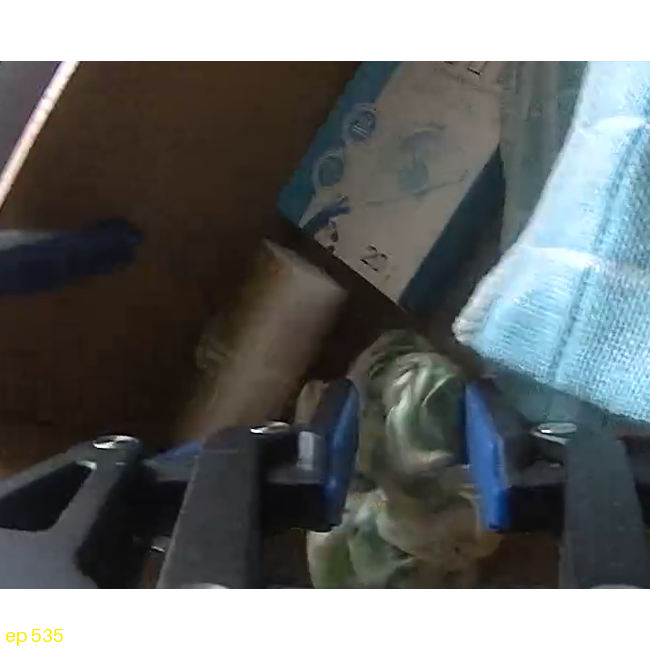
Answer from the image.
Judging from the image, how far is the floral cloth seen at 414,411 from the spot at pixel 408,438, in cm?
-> 0.5 cm
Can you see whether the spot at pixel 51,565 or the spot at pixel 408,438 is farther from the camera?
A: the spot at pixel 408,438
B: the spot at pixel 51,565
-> A
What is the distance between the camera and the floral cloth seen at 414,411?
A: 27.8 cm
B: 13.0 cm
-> B
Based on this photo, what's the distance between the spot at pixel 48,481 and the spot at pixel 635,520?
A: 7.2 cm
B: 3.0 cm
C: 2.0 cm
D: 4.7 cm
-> A
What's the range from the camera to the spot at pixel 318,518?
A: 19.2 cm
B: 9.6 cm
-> B
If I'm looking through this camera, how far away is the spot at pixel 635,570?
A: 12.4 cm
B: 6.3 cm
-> B
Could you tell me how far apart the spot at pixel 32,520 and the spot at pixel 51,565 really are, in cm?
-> 1.9 cm
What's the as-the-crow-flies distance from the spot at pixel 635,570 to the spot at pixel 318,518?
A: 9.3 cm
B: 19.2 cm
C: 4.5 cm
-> C
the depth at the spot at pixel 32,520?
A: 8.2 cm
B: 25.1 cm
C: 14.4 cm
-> A
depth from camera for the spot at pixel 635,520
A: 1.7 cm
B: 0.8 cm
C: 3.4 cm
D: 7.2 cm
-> D
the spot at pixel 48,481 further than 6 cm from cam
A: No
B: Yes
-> B
